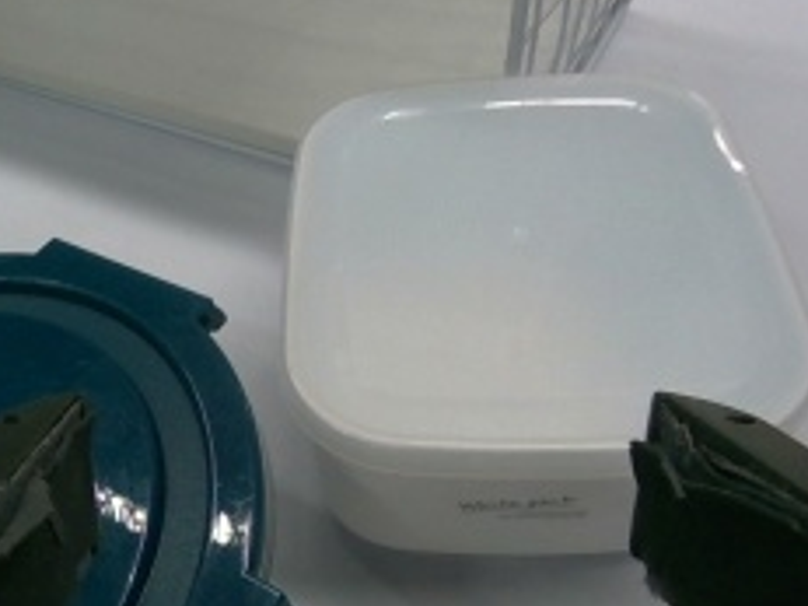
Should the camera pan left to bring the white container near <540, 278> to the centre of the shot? no
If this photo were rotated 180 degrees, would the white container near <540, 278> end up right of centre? no
